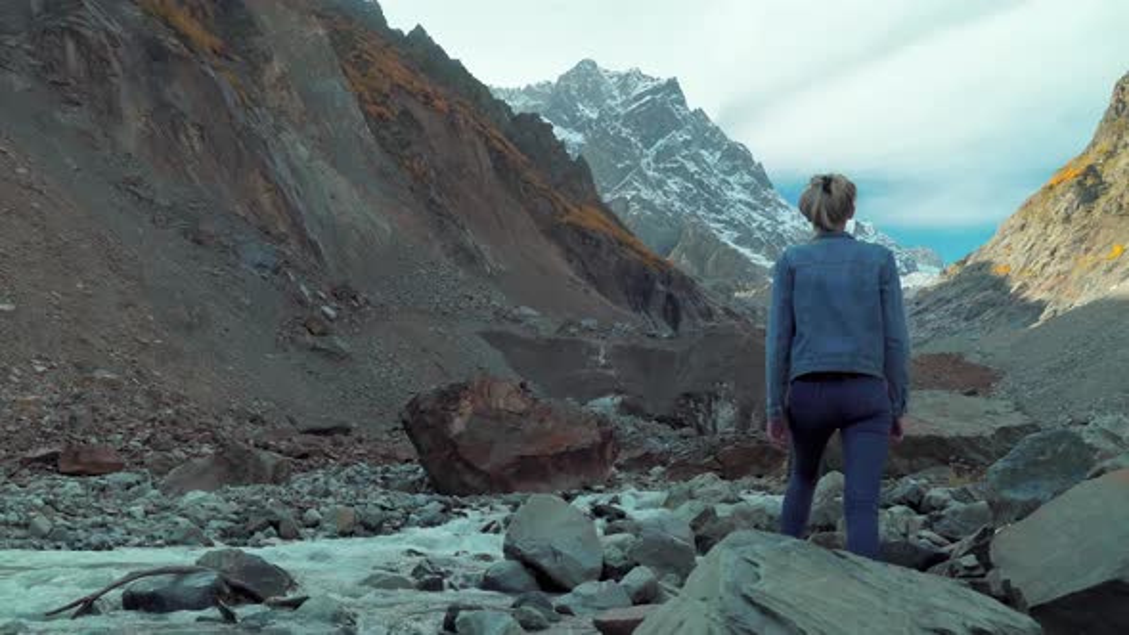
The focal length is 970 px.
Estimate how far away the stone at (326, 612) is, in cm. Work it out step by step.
Endpoints: (296, 610), (355, 623)
Actual size ≈ 38.3 cm
Size in the image = √((355 - 296)² + (623 - 610)²) = 60 px
Depth = focal length · actual size / size in the image = 970 · 38.3 / 60 = 619.2 cm
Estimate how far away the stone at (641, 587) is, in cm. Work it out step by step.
Endpoints: (619, 584), (659, 584)
Actual size ≈ 27.0 cm
Size in the image = 659 - 619 = 40 px
Depth = focal length · actual size / size in the image = 970 · 27.0 / 40 = 654.8 cm
